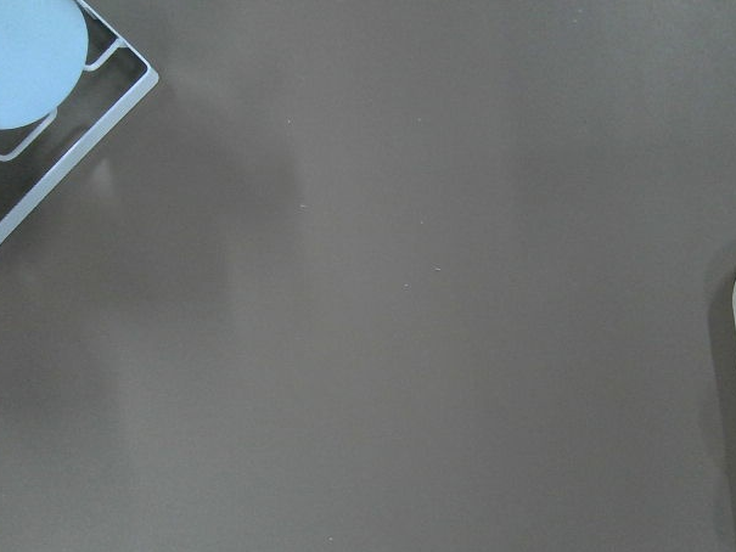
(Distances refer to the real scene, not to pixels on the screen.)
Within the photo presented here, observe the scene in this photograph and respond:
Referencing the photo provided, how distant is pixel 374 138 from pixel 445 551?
0.824 ft

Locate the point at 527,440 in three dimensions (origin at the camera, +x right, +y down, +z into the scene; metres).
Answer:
(0.095, 0.099, 0.337)

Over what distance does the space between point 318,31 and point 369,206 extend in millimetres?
112

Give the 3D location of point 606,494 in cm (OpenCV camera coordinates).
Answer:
(14.3, 13.1, 33.5)

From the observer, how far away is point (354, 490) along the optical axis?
1.096 ft

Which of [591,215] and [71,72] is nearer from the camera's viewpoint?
[71,72]

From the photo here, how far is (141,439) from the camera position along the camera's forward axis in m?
0.334

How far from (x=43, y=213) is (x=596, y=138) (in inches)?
13.27

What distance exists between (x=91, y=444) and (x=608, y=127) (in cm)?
36.5

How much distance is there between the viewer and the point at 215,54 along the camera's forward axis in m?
0.346

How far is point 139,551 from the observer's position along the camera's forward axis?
0.331 meters

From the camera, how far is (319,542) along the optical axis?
0.332 m

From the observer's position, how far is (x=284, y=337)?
1.109 feet

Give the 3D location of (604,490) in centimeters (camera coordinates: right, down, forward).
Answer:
(14.1, 12.9, 33.5)

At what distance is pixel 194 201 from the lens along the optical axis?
341 mm

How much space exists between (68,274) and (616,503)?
355 mm

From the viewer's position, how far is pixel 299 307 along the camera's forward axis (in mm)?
339

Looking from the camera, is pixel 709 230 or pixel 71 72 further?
pixel 709 230

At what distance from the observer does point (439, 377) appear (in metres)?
0.338

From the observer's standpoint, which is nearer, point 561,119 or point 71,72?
point 71,72

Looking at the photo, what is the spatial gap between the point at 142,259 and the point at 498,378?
0.736 ft
